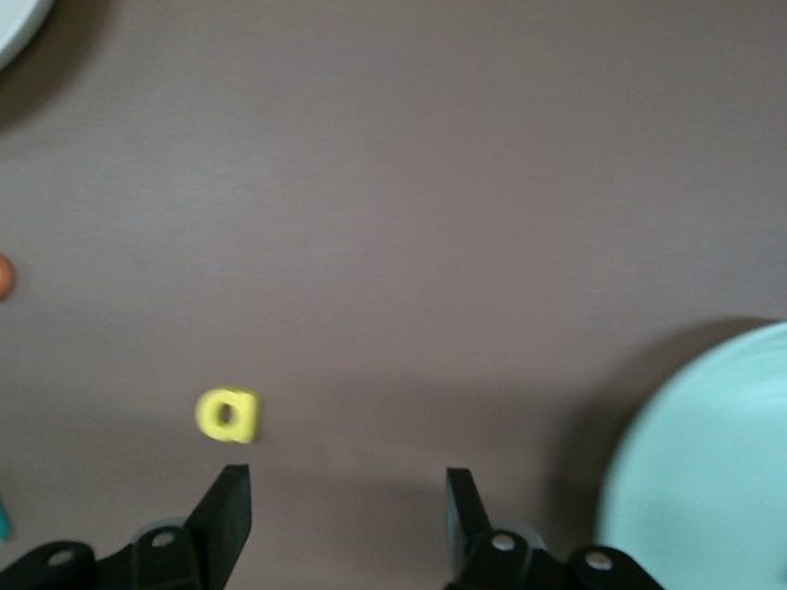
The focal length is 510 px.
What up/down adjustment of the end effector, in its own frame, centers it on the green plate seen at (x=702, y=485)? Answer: Shift 31 mm down.
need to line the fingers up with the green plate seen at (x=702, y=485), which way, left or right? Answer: Confirmed: right.
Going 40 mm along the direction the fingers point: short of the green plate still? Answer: yes
